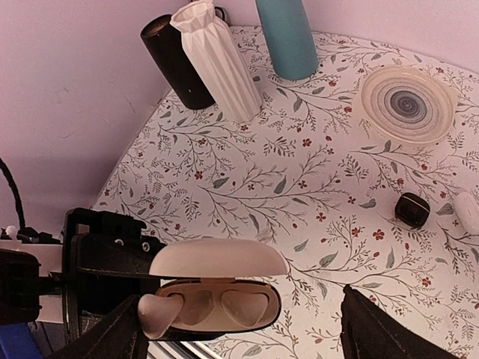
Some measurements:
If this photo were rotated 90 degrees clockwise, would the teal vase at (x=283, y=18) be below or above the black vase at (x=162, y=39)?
Below.
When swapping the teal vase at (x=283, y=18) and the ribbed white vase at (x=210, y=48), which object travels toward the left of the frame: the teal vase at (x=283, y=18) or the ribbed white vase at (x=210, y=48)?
The teal vase.
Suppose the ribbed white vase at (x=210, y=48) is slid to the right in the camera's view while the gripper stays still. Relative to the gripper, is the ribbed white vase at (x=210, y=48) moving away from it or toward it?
Toward it.
